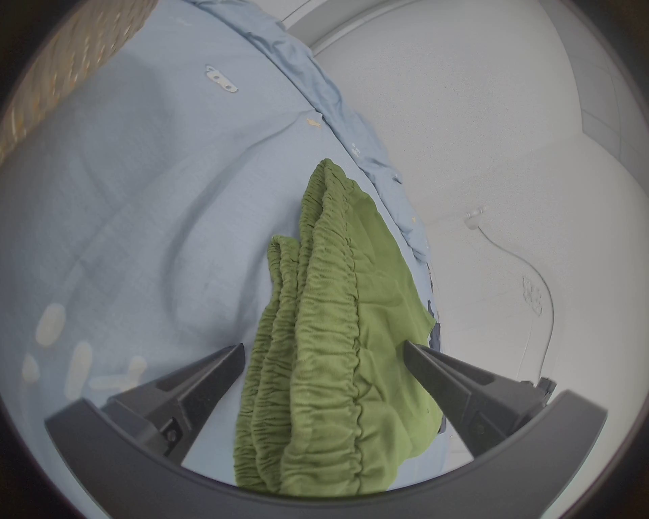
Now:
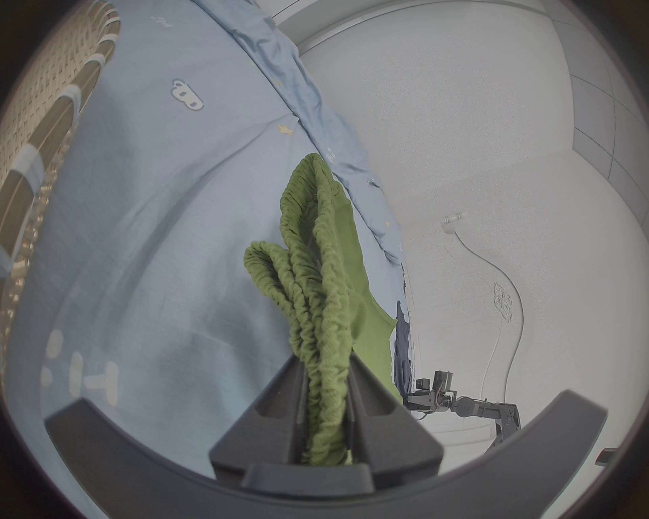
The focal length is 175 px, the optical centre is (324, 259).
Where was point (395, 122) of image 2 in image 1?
[408, 120]
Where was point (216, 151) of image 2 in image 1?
[257, 129]
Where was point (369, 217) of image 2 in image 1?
[396, 212]
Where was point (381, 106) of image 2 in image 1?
[392, 105]
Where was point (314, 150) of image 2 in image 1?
[340, 145]
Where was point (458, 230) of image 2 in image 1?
[481, 225]
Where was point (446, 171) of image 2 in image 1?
[462, 166]
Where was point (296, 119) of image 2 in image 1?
[320, 114]
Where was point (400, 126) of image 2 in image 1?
[413, 124]
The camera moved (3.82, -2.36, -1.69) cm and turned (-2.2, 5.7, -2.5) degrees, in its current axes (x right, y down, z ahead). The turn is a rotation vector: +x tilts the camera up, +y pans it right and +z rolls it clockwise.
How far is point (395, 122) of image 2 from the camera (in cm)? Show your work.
Match in image 1: (408, 120)
Lens distortion: too large to triangulate
Depth: about 108.5 cm
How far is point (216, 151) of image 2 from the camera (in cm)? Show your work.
Match in image 1: (257, 129)
Lens distortion: too large to triangulate
Depth: about 14.3 cm
